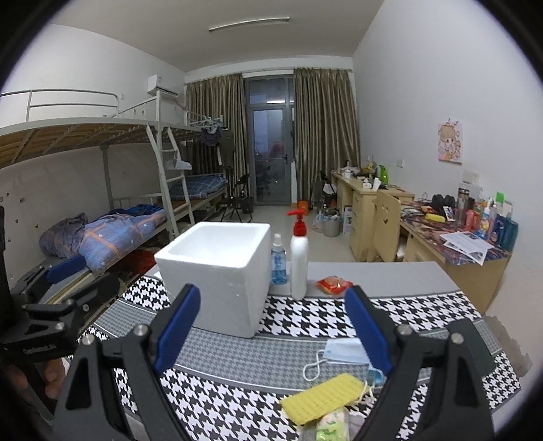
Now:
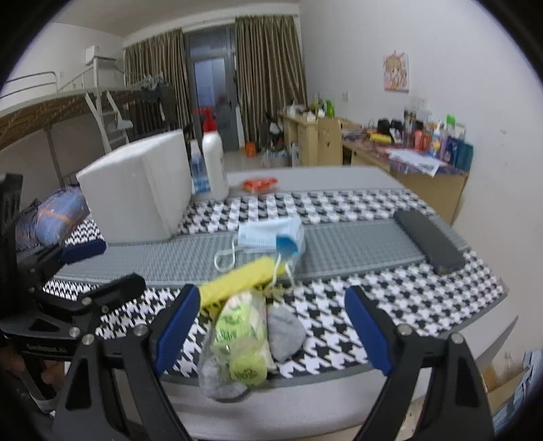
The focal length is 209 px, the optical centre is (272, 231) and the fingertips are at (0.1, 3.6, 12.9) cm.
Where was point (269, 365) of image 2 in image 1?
out of view
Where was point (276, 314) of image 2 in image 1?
[354, 422]
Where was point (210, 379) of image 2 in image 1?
out of view
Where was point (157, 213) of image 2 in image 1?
[247, 318]
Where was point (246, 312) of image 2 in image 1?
[341, 428]
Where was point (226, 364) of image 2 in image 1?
out of view
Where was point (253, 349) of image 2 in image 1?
out of view
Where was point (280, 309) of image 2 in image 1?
[357, 417]
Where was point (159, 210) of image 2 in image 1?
[250, 316]
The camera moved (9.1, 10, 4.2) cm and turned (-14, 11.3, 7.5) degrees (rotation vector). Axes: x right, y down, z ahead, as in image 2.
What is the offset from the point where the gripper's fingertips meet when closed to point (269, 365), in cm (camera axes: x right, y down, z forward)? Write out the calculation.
Match in image 1: out of view, so can't triangulate
Depth ~ 14.3 cm
Right of the camera ~ -0.2 cm
Down from the camera ~ 10.9 cm
Offset = (right, down, depth) - fingertips = (-0.2, 10.9, 14.3) - (0.1, 3.6, 12.9) = (-0.3, 7.3, 1.4) cm
Is that point where the fingertips would close? no
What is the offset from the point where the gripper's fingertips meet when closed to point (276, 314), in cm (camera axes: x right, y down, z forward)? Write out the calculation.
Match in image 1: (354, 422)
Lens distortion: too large to triangulate
Depth ~ 19.7 cm
Right of the camera ~ 0.4 cm
Down from the camera ~ 8.4 cm
Offset = (right, down, depth) - fingertips = (0.4, 8.4, 19.7) - (0.1, 3.6, 12.9) = (0.3, 4.8, 6.8) cm
Is that point where the fingertips would close? no
